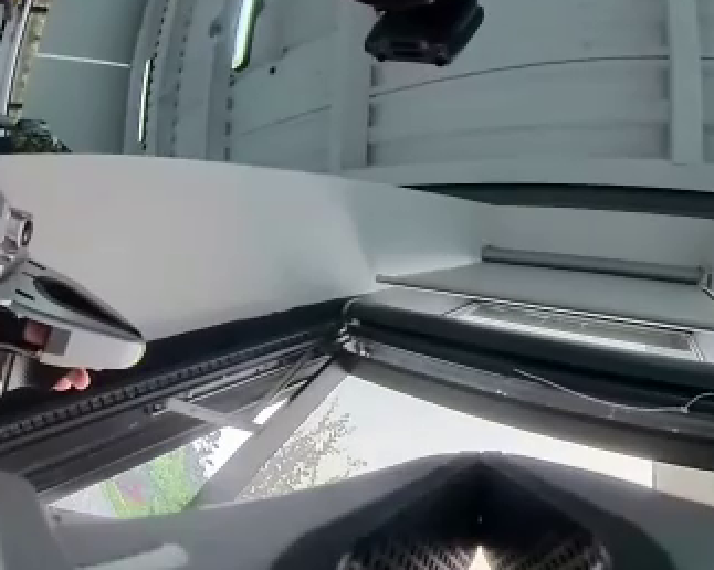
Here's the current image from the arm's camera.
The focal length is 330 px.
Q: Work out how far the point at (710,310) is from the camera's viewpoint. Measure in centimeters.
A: approx. 39.7 centimeters
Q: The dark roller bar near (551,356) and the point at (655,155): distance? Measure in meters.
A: approx. 1.201 meters
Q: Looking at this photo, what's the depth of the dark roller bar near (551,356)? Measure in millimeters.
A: approx. 401 millimeters
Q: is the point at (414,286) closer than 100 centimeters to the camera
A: yes
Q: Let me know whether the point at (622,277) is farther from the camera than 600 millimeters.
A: yes
